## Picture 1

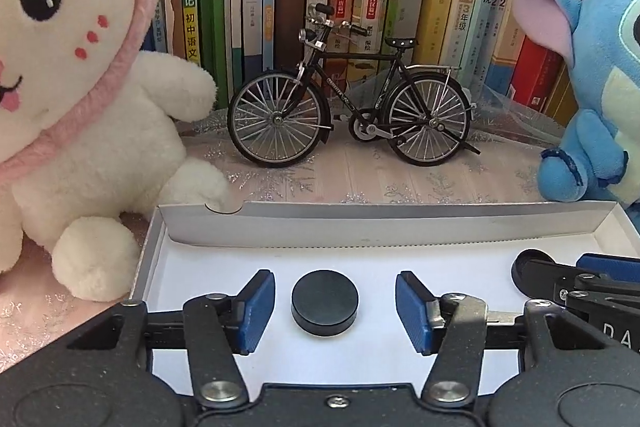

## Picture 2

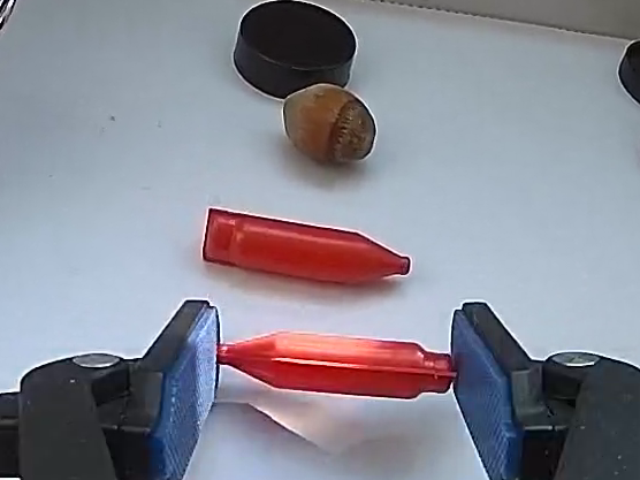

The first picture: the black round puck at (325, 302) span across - 3.3 centimeters
